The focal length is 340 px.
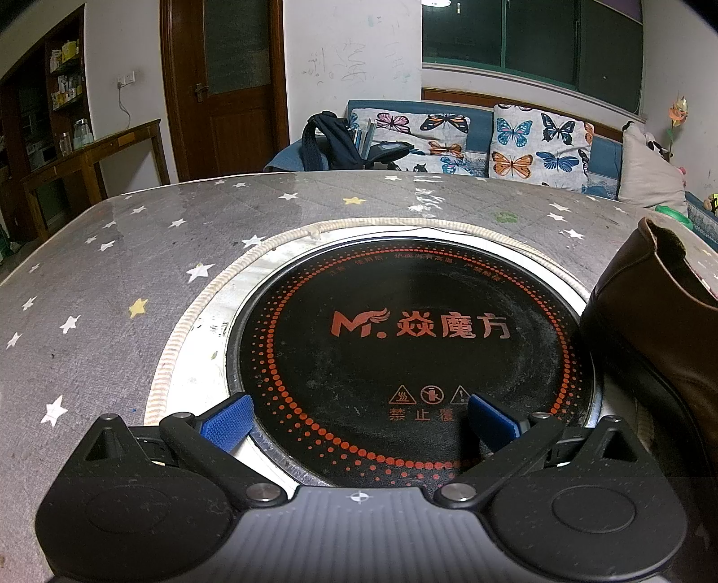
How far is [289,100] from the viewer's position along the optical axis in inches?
63.96

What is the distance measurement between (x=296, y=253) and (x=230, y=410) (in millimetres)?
180

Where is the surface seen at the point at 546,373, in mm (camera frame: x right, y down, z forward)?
(107, 33, 170)

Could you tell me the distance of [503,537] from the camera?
4.3cm

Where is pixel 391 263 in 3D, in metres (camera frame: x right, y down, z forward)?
(0.024, -0.041, 0.260)

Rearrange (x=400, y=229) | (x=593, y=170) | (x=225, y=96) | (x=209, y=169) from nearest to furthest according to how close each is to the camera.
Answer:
(x=400, y=229)
(x=593, y=170)
(x=225, y=96)
(x=209, y=169)

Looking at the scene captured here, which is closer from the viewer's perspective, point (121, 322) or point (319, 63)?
point (121, 322)

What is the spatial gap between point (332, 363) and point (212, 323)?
88mm

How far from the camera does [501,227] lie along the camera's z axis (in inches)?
12.18

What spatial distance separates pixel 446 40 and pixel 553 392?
2.68 meters

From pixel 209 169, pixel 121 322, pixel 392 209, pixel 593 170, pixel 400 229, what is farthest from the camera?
pixel 209 169

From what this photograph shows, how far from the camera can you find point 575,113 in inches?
72.23

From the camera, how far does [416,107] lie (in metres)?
1.48

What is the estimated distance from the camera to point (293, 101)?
1630mm

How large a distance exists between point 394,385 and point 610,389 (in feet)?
0.44

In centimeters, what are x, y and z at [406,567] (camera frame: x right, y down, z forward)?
(0.7, 3.8, 4.0)

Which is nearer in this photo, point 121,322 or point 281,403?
point 281,403

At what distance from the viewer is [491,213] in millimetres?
335

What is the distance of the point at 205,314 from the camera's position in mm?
210

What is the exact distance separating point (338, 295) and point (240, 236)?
13.5 cm

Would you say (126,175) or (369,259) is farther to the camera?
(126,175)

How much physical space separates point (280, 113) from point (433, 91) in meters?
0.93

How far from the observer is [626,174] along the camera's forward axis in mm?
1352
